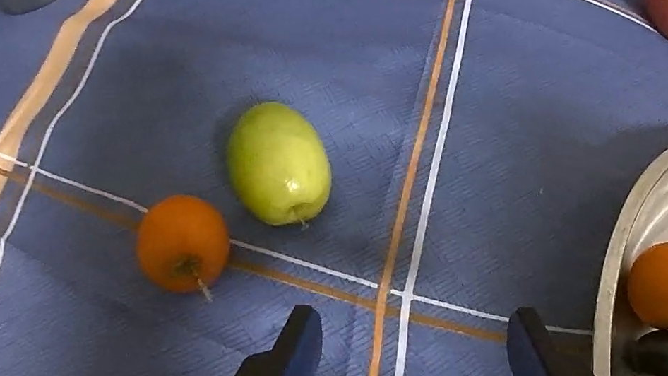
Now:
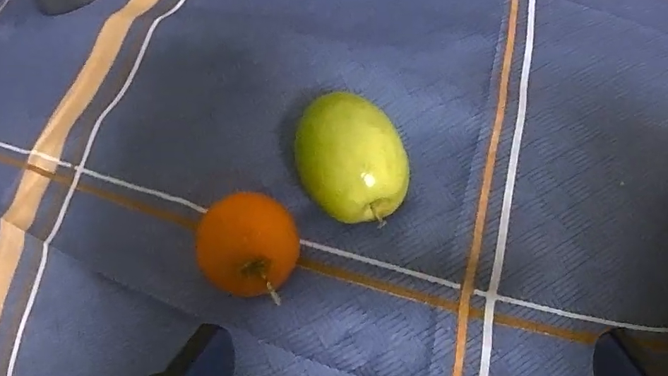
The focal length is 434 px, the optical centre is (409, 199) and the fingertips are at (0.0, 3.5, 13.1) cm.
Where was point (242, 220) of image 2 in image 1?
[177, 221]
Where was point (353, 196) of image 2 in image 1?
[277, 201]
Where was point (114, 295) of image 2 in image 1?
[63, 291]
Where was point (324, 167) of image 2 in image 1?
[252, 173]
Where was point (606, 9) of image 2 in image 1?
[540, 22]
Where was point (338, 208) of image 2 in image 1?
[264, 212]
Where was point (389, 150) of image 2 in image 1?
[311, 159]
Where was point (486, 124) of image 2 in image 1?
[410, 135]
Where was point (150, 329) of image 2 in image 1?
[94, 324]
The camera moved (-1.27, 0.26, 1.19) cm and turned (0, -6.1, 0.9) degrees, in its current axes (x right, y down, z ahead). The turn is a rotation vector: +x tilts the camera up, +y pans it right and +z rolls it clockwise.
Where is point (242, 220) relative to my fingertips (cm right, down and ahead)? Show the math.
Match in image 1: (177, 221)
Lens distortion: too large to triangulate
Depth by eye ≈ 13.2 cm
Right of the camera ≈ -5.4 cm
Down from the camera ≈ 0.7 cm
From the fingertips = (right, down, depth) - fingertips = (-5.4, 0.7, 13.2) - (0.0, 3.5, 13.1) = (-5.4, -2.8, 0.1) cm
Between the fingers? no
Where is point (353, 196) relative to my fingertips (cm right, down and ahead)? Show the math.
Match in image 1: (277, 201)
Lens distortion: too large to triangulate
Depth by eye ≈ 14.2 cm
Right of the camera = (x - centre x) * depth / focal length = (353 - 409) * 14.2 / 434 = -1.8 cm
Down from the camera = (y - centre y) * depth / focal length = (196 - 199) * 14.2 / 434 = -0.1 cm
From the fingertips = (right, down, depth) - fingertips = (-1.8, -0.1, 14.2) - (0.0, 3.5, 13.1) = (-1.8, -3.6, 1.1) cm
Between the fingers? no
